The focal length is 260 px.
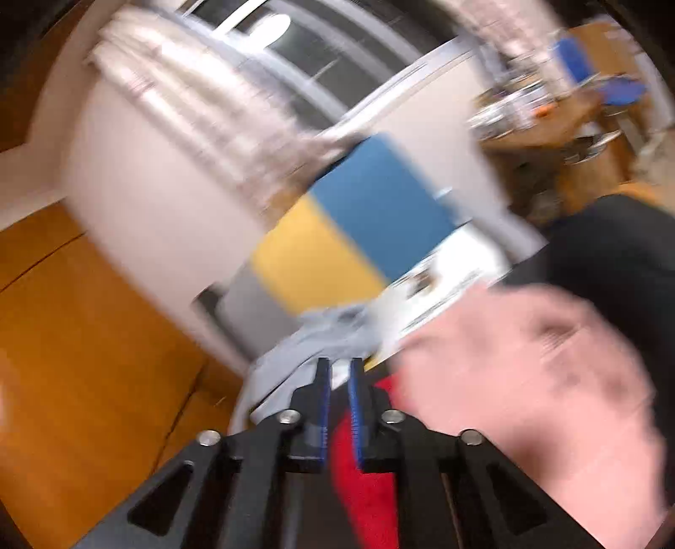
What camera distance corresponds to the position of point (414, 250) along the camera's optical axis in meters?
1.039

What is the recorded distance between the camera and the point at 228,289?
1.299 meters

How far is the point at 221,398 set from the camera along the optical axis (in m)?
1.487

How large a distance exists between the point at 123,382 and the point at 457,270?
5.366 ft

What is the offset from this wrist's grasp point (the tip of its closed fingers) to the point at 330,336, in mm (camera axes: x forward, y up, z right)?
(860, -117, -21)

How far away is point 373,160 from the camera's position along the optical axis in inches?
37.88

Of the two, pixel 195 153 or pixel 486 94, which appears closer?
pixel 486 94

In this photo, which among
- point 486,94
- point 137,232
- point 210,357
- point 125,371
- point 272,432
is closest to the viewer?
point 272,432

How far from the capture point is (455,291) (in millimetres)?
626

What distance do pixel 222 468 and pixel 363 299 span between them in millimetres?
1109

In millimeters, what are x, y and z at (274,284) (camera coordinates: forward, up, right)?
(1219, 54, -292)

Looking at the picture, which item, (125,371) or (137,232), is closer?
(125,371)

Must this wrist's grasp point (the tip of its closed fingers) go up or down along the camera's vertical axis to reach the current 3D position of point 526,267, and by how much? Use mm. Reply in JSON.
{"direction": "up", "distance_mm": 88}

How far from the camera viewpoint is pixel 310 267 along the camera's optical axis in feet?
3.779

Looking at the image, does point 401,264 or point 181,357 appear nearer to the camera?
point 401,264

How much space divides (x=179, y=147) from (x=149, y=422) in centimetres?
150.9

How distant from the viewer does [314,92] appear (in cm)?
110.6

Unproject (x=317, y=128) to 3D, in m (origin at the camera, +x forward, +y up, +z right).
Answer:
(1.169, 0.876, -0.098)

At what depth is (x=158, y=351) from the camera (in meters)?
1.352

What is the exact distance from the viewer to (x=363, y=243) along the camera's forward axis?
107.1 centimetres

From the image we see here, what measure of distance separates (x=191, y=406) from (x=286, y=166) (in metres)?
1.402

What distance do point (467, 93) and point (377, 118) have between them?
21.05 inches

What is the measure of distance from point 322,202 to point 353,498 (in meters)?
1.022

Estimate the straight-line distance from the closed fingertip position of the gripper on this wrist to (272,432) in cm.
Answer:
6.2

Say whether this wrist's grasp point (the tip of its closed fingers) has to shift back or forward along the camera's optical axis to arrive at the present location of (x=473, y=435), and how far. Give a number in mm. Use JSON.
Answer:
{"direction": "back", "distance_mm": 63}

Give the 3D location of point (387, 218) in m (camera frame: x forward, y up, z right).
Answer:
(1.022, 0.312, 0.207)

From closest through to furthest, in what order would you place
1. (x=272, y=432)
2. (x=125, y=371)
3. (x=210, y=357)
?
(x=272, y=432), (x=125, y=371), (x=210, y=357)
